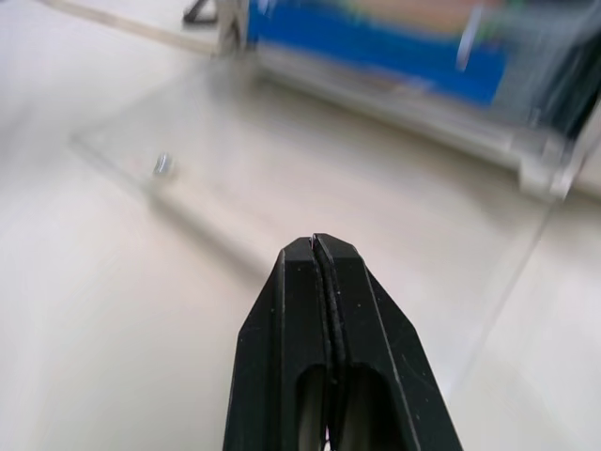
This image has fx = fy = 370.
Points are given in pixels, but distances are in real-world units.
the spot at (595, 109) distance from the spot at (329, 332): 18.3cm.
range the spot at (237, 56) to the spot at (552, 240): 23.9cm.
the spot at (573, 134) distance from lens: 18.1cm.
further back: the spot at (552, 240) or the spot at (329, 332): The spot at (552, 240).
